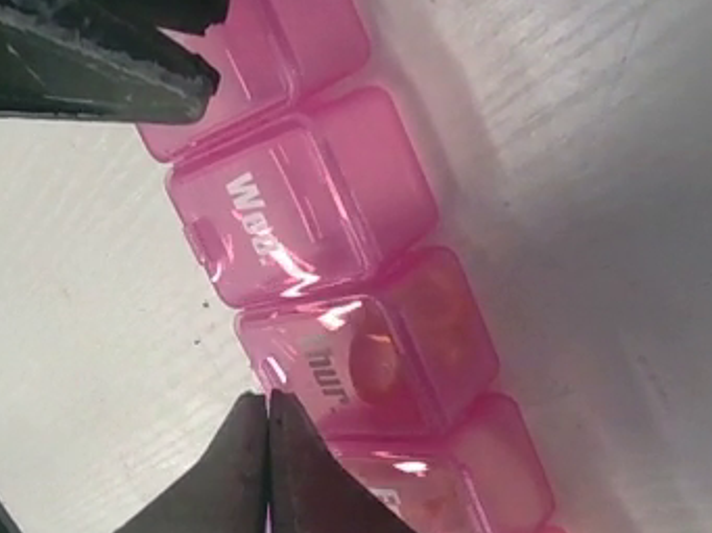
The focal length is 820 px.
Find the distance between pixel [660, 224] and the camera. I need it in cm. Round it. Maybe 12 centimetres.
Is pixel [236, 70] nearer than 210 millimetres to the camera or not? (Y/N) Y
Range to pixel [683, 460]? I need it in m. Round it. 0.14 metres.
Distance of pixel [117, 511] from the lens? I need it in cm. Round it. Around 26 centimetres.
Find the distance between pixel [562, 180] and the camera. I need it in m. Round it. 0.13 metres from the camera.
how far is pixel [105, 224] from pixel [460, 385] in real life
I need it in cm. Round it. Just about 10 centimetres.
